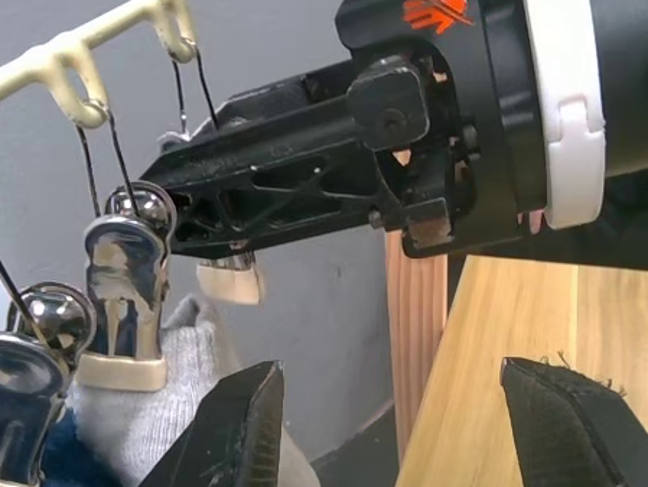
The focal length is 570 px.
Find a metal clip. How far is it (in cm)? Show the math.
Location: (127, 240)
Edge pixels: (121, 388), (133, 182)
Span in pixels = √((133 − 121)² + (388 − 182)²) = 206 px
Actual span ≈ 4.5 cm
Distance from the camera = focal length × actual span ÷ span in pixels = 570 × 4.5 ÷ 206 = 12.5 cm
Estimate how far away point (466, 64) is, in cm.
10.5
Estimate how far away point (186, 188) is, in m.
0.126
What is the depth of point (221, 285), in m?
0.148
